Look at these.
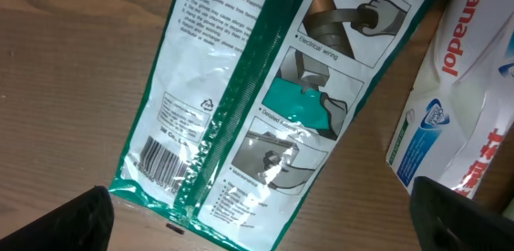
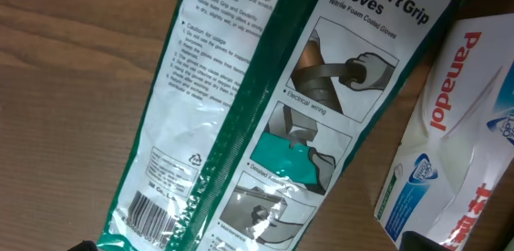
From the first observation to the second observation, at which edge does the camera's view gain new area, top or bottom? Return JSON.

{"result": "top"}

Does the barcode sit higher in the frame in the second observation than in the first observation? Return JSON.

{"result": "no"}

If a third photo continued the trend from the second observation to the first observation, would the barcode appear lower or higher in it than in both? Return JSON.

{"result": "higher"}

